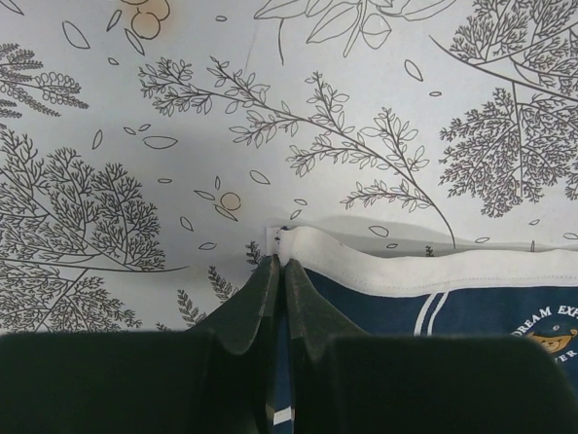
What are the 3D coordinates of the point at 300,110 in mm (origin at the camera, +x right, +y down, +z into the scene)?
(4, -35, 128)

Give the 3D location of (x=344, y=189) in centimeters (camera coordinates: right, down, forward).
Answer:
(2.1, -1.0, 14.1)

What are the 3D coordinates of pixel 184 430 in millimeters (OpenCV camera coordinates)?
(-8, 16, 29)

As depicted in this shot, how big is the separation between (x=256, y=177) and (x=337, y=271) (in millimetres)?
50

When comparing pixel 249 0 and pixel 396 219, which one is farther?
pixel 396 219

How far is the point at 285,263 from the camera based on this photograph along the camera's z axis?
0.15m

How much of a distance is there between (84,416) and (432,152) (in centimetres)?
13.3

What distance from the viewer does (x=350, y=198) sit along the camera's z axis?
0.14 meters

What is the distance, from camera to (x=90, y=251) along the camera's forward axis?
147 millimetres

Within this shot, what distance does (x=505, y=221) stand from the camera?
5.96 inches

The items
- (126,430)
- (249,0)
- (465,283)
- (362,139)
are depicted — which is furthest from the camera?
(465,283)

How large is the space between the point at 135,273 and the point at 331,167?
0.289 ft

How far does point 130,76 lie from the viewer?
12.0 centimetres

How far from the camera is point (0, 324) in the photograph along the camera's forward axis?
0.16m

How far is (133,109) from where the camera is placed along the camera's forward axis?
0.12 m

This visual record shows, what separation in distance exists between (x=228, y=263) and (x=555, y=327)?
0.488 feet

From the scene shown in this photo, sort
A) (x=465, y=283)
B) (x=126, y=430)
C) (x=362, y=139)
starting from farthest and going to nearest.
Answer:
1. (x=465, y=283)
2. (x=362, y=139)
3. (x=126, y=430)

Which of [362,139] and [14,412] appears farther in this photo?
[362,139]

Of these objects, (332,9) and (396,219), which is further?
(396,219)

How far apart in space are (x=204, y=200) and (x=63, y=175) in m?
0.05

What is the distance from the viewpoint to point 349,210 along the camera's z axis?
0.476 feet

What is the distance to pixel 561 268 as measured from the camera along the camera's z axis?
0.16m

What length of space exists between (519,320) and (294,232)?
4.29 inches
